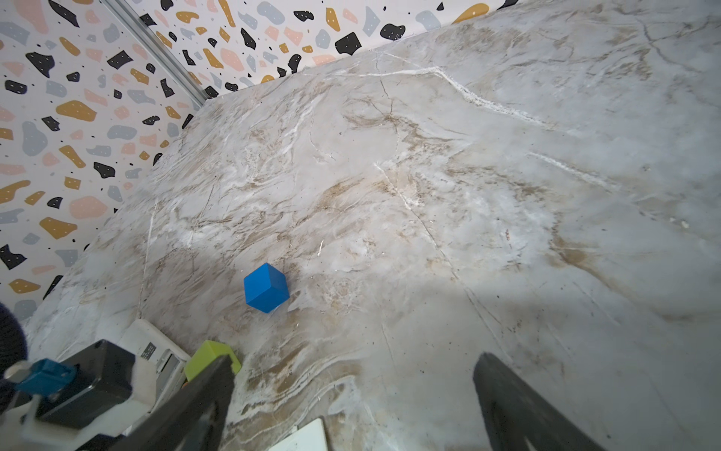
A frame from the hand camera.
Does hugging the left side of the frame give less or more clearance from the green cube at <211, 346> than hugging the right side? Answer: less
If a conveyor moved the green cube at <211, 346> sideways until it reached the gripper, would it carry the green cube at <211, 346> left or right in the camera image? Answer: right
